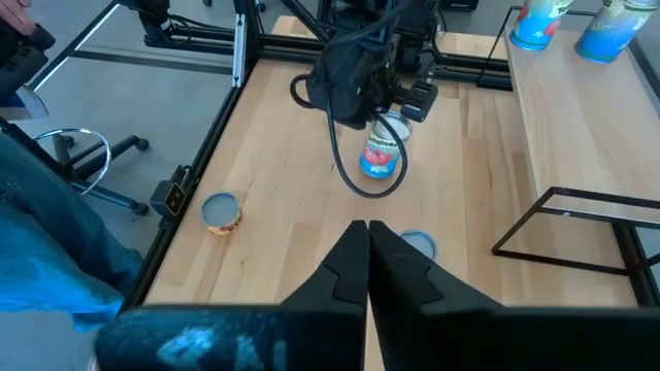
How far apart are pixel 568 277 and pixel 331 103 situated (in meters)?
0.456

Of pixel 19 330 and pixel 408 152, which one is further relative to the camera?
pixel 19 330

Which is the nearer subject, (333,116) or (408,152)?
(333,116)

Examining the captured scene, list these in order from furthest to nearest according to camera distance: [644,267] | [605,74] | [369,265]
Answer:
1. [605,74]
2. [644,267]
3. [369,265]

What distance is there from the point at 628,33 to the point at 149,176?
1719 millimetres

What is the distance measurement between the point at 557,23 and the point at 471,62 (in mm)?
233

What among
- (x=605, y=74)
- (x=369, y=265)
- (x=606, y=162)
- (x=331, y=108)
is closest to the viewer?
(x=369, y=265)

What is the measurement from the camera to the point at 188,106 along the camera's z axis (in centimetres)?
185.5

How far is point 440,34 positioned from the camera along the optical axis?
2.811ft

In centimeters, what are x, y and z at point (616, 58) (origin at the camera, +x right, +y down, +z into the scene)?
(48.9, -21.3, 55.9)

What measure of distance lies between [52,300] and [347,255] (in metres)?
1.072

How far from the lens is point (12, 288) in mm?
747

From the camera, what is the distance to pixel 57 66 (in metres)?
2.088

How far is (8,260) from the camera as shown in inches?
27.30

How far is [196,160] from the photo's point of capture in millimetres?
628

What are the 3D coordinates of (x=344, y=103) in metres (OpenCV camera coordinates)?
(0.018, -0.088, 0.364)

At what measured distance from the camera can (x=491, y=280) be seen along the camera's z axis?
1.658 feet

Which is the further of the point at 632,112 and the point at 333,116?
the point at 632,112

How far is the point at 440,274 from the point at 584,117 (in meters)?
0.566

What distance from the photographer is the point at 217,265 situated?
1.703ft

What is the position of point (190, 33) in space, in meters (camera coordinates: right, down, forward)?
(-0.355, -0.385, 0.847)

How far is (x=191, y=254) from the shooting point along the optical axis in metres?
0.530

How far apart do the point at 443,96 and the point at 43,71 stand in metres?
2.476
